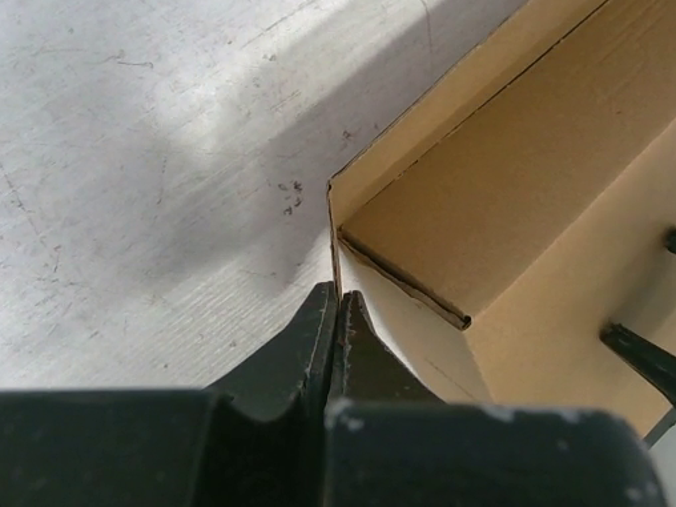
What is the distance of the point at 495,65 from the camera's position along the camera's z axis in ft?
0.573

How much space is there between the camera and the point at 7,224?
5.33 inches

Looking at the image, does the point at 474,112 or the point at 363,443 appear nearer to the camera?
the point at 363,443

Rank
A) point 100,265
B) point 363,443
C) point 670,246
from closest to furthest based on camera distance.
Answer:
point 363,443 → point 100,265 → point 670,246

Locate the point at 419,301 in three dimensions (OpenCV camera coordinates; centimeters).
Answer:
(2.3, 1.3, 14.6)

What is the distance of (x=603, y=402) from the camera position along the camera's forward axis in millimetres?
198

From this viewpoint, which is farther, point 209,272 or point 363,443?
point 209,272

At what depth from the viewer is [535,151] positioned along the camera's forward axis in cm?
15.5

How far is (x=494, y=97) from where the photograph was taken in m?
0.177

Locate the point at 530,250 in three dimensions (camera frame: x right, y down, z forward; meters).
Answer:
(0.051, -0.001, 0.136)

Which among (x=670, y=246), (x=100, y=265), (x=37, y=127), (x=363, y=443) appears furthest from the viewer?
(x=670, y=246)

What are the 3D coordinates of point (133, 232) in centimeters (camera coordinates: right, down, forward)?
(-5.9, -0.6, 15.2)

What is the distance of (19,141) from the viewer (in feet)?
0.423

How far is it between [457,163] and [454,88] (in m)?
0.027

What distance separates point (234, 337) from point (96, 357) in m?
0.044

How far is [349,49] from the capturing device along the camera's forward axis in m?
0.161

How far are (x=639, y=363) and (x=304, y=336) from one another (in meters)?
0.126

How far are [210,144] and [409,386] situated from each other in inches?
3.97

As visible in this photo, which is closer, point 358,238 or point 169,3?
point 169,3

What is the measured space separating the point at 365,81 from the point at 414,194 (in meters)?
0.041

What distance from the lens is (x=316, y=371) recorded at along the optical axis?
87 millimetres

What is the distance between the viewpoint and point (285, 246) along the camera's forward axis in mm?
180

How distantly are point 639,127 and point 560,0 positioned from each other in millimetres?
59
